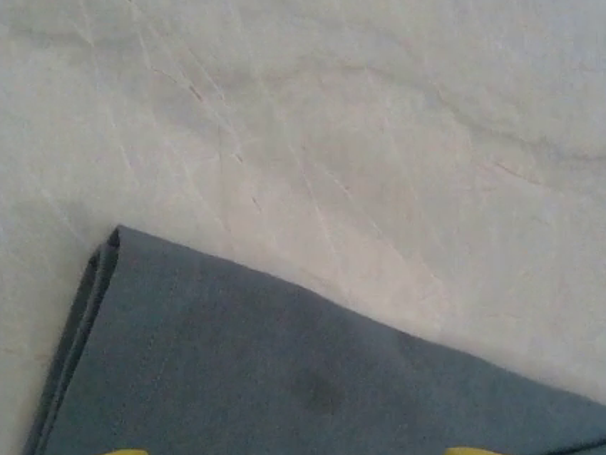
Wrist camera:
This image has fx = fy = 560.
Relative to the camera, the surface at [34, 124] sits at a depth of 15.2 centimetres.
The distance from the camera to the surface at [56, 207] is 15.4 centimetres.
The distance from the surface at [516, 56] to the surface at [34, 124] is 18.0 centimetres.
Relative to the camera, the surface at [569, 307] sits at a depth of 24.1 centimetres.
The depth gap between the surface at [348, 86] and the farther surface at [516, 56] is 3.4 centimetres.
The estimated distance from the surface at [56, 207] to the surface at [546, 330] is 19.6 centimetres.
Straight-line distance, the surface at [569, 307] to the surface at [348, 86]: 13.7 centimetres.
